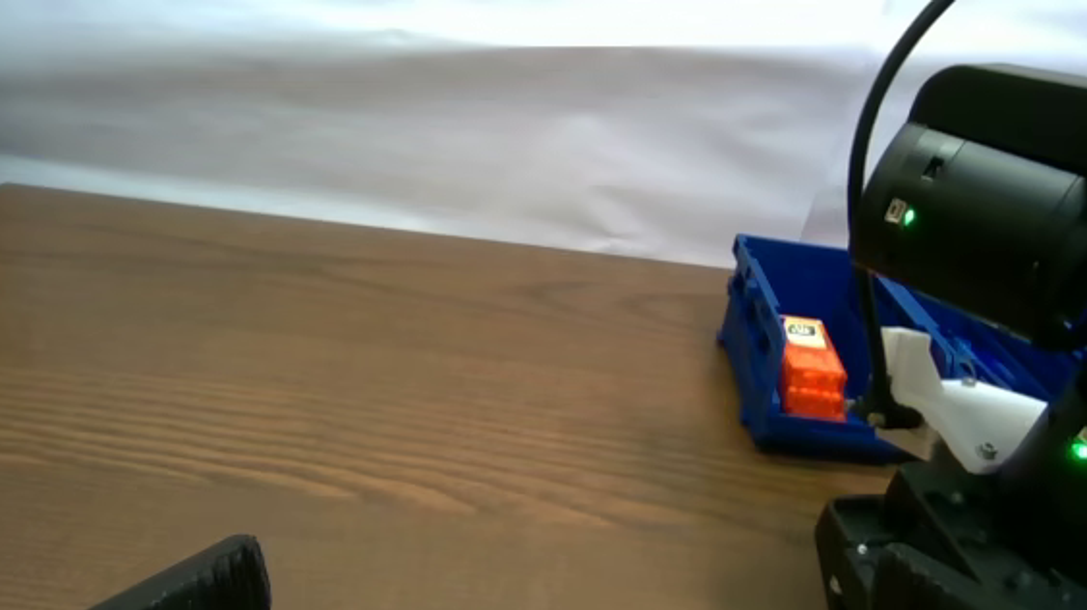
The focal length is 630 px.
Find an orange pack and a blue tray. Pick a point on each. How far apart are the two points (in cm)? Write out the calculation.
Orange pack: at (811, 369), depth ≈ 39.4 cm
Blue tray: at (790, 277), depth ≈ 48.4 cm
Gap across the image ≈ 7.2 cm
Depth gap = 48.4 - 39.4 = 9.0 cm
Straight-line distance = sqrt(gap across the image^2 + depth gap^2) = sqrt(7.2^2 + 9.0^2) = 11.5 cm
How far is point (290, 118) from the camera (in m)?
0.57
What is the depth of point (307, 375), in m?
0.41
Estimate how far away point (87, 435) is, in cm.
33.8
